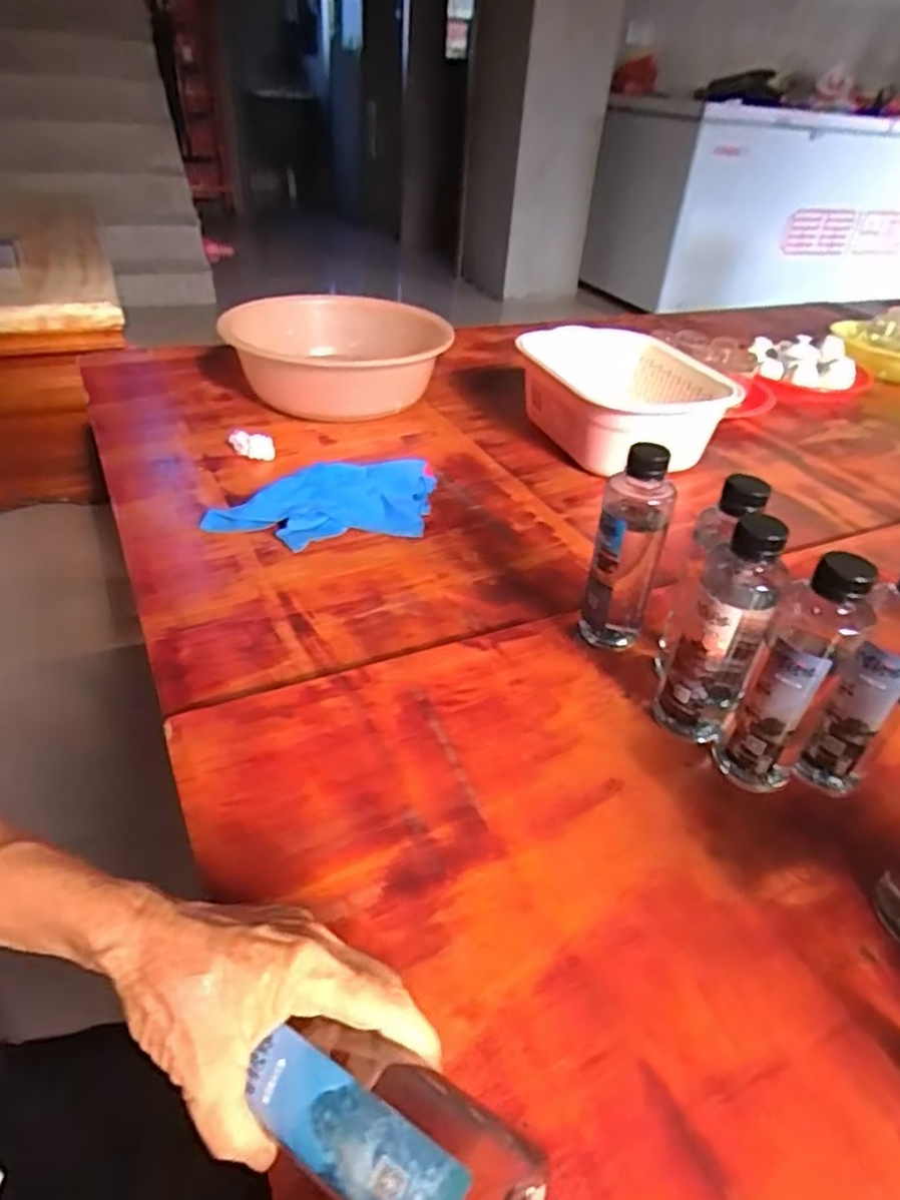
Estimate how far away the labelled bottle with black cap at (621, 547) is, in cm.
57.1
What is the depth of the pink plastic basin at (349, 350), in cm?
104.6
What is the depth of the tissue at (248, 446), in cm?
89.1
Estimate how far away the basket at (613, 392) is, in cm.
96.8
